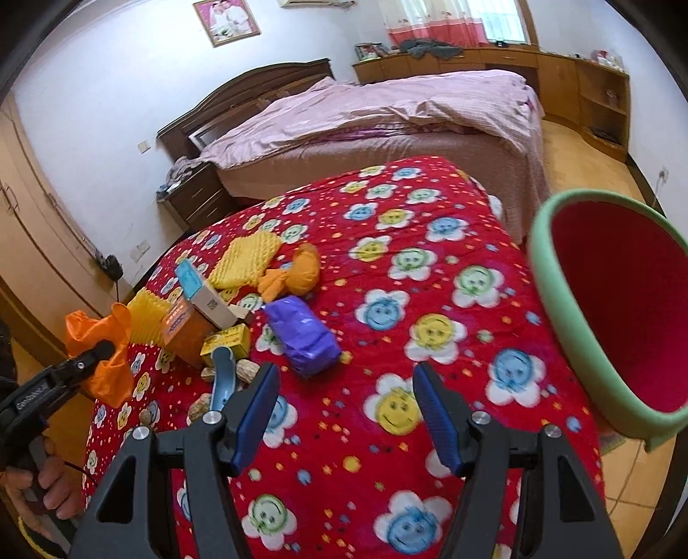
Question: How far does the camera sit from the purple wrapper @ (x=311, y=348)? In mm, please.
Answer: 166 millimetres.

Question: please estimate depth for the red cloth @ (x=335, y=478)
In mm, please.
Answer: 126 millimetres.

Question: Please check if the purple wrapper @ (x=311, y=348)'s width goes beyond 60 millimetres. Reply YES or NO.
Answer: NO.

